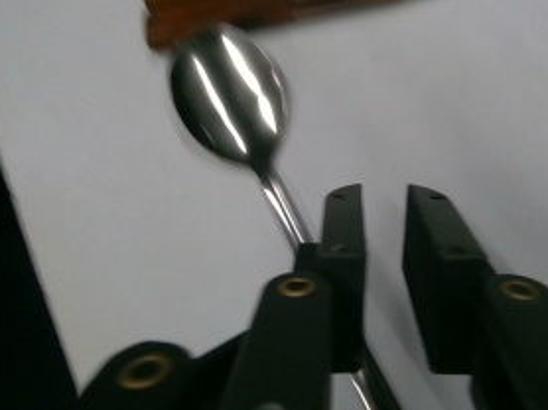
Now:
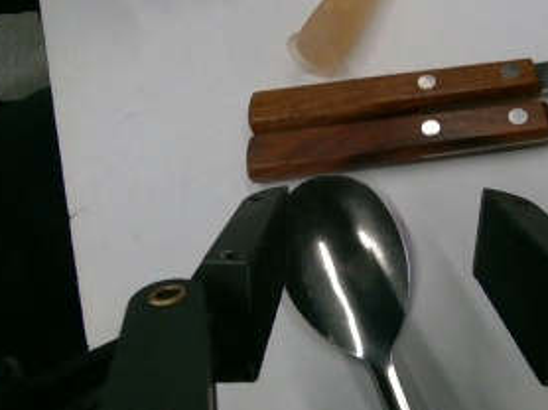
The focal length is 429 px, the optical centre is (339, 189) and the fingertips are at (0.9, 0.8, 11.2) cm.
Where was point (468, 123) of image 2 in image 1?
out of view
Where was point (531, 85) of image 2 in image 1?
out of view
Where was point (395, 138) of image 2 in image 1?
[272, 5]
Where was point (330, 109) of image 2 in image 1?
out of view
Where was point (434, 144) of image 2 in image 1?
[303, 5]
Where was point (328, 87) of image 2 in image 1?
out of view
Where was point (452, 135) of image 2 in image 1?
out of view
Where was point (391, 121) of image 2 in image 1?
out of view
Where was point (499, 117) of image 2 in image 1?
out of view
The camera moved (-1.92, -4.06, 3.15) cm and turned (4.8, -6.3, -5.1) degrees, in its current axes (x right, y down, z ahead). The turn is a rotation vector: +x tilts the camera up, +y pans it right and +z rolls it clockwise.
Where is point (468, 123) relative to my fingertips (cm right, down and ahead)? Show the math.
Same point in image 1: out of view, so can't triangulate
Depth by eye ~ 13.2 cm
Right of the camera = (x - centre x) * depth / focal length = (468 - 339) * 13.2 / 429 = 4.0 cm
Down from the camera = (y - centre y) * depth / focal length = (123 - 189) * 13.2 / 429 = -2.0 cm
From the fingertips = (right, down, depth) - fingertips = (4.0, -2.0, 13.2) - (0.9, 0.8, 11.2) = (3.1, -2.8, 2.0) cm
Would the fingertips close on that exact spot? no
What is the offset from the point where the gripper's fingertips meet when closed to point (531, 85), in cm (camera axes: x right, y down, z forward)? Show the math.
Same point in image 1: out of view, so can't triangulate
Depth by eye ~ 13.6 cm
Right of the camera = (x - centre x) * depth / focal length = (531 - 339) * 13.6 / 429 = 6.1 cm
Down from the camera = (y - centre y) * depth / focal length = (85 - 189) * 13.6 / 429 = -3.3 cm
From the fingertips = (right, down, depth) - fingertips = (6.1, -3.3, 13.6) - (0.9, 0.8, 11.2) = (5.2, -4.1, 2.4) cm
Would the fingertips close on that exact spot? no
